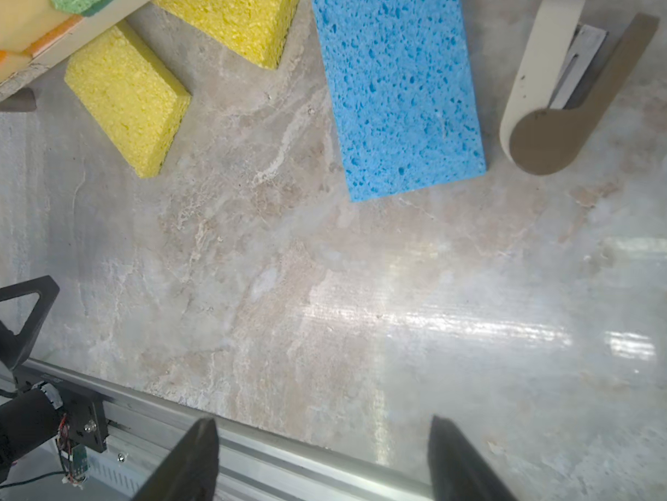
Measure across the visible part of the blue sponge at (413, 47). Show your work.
True size ≈ 7.6 cm
Opposite edges: (324, 64), (465, 38)
Size in pixels = √((465 - 324)² + (64 - 38)²) = 143 px
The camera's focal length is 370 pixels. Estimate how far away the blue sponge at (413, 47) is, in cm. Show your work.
Distance from the camera = focal length · true size / size in pixels = 370 · 7.6 / 143 = 19.7 cm
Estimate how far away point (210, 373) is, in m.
0.327
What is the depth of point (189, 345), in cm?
33.5
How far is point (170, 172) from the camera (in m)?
0.305
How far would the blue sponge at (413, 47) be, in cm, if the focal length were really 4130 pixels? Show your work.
Distance from the camera = focal length · true size / size in pixels = 4130 · 7.6 / 143 = 219.5 cm
